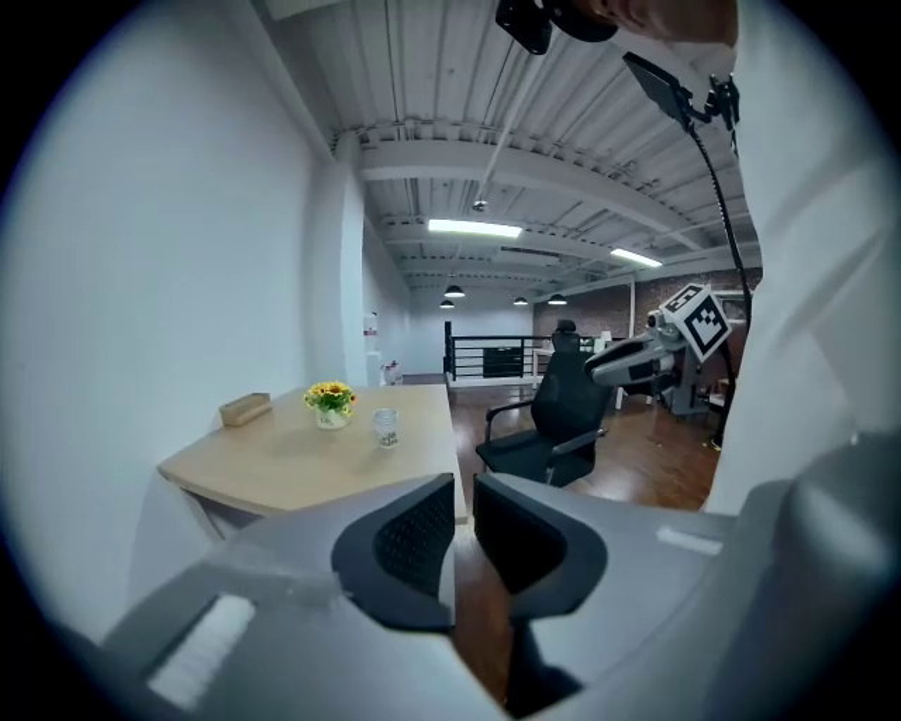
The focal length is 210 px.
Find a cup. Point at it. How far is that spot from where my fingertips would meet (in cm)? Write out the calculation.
Where the fingertips would meet: pixel (470, 463), depth ≈ 11.0 cm
Cup: pixel (387, 427), depth ≈ 58.5 cm
Forward = object depth − fingertip depth = 58.5 − 11.0 = 47.5 cm
Right of the fingertips ≈ -20.2 cm
Down from the fingertips ≈ 12.4 cm
Total distance = √(forward² + right² + down²) = √(47.5² + (-20.2)² + 12.4²) = 53.1 cm
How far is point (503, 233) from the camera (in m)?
2.442
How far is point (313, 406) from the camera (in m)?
0.656
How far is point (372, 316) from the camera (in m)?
2.419
